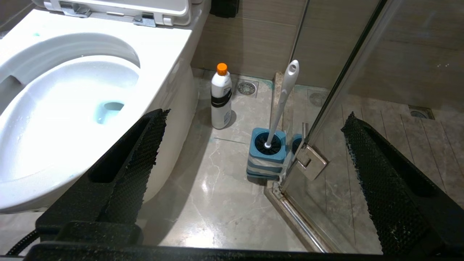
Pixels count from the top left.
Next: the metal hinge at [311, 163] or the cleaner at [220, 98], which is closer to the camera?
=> the metal hinge
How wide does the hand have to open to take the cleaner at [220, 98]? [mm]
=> 73 mm
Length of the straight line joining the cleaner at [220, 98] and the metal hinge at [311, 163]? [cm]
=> 38.9 cm
